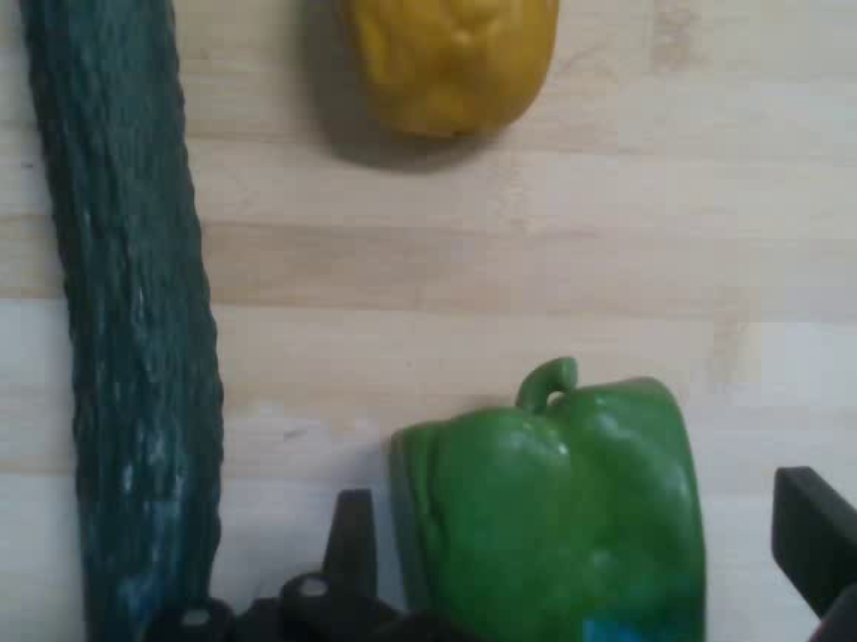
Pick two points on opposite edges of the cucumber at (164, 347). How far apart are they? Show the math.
Actual size ≈ 3.4 cm
Edge pixels: (74, 356), (215, 342)
Size in pixels = sqrt((215 - 74)^2 + (356 - 342)^2) = 142 px
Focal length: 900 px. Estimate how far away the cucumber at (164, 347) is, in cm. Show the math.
Distance = focal length * actual size / size in pixels = 900 * 3.4 / 142 = 21.5 cm
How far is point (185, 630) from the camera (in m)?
0.119
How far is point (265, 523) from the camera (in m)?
0.243
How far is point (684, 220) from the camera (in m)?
0.261
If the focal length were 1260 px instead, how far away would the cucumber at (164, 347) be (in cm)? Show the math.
Distance = focal length * actual size / size in pixels = 1260 * 3.4 / 142 = 30.2 cm
